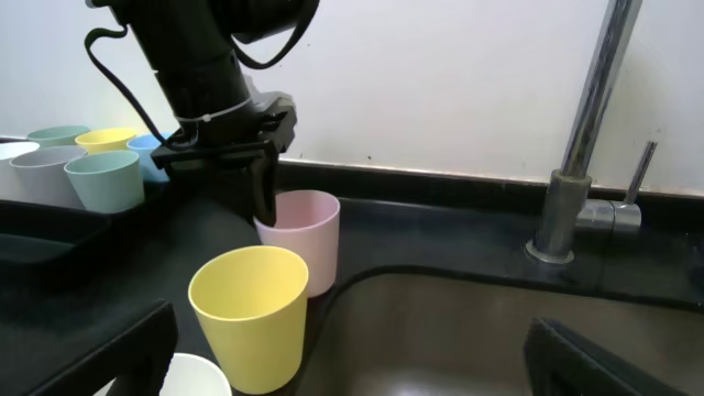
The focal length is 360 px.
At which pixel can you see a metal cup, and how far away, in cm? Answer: I can't see the metal cup here.
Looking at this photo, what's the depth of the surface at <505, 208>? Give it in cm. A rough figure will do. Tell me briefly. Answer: 48 cm or so.
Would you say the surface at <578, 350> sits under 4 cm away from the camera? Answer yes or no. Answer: No
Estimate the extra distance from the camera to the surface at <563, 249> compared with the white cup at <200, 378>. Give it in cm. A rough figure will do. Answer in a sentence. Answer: I'd say 13 cm.
